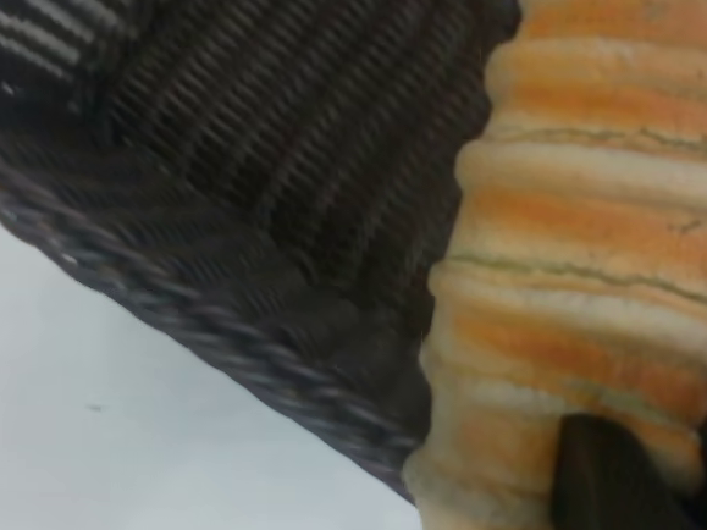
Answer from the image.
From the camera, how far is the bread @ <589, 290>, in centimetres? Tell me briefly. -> Relative to the camera, the bread @ <589, 290> sits at a depth of 10.6cm.
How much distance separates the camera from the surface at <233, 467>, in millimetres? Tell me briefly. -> The surface at <233, 467> is at a depth of 276mm.
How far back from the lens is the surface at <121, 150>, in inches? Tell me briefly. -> Seen from the camera, the surface at <121, 150> lies at a depth of 11.9in.
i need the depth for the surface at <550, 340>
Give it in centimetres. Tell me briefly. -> The camera is separated from the surface at <550, 340> by 10.7cm.
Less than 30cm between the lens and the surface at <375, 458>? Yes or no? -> yes
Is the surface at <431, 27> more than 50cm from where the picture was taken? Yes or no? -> no
